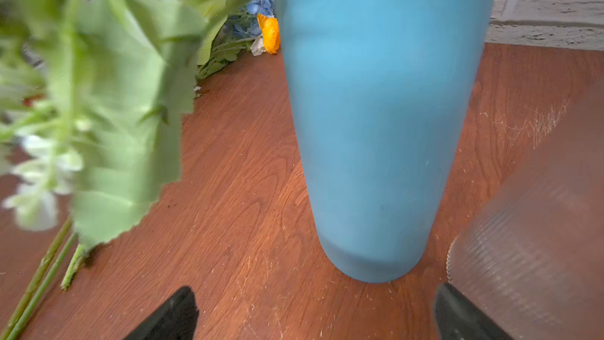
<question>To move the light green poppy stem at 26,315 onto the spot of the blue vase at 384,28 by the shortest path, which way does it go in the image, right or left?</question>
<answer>right</answer>
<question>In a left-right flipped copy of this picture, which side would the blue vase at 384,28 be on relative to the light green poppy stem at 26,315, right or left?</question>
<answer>left</answer>
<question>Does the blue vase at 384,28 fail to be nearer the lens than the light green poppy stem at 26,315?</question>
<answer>no</answer>
